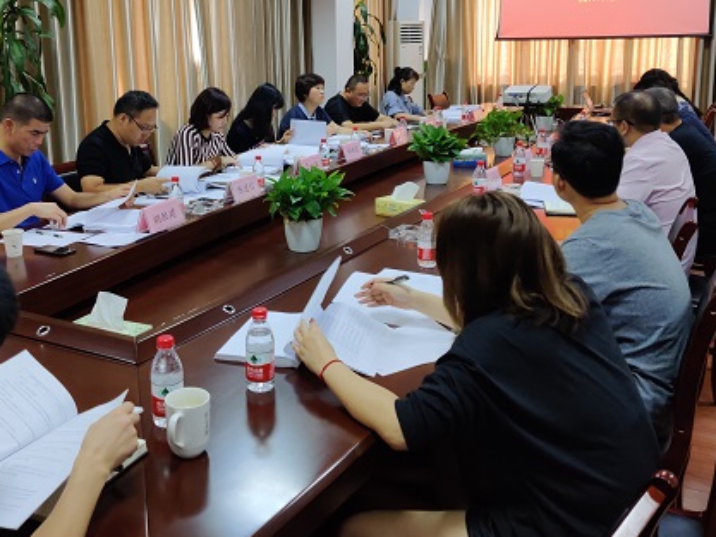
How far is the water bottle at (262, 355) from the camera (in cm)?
177.2
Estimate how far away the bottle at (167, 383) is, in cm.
161.8
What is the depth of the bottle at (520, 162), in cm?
398.9
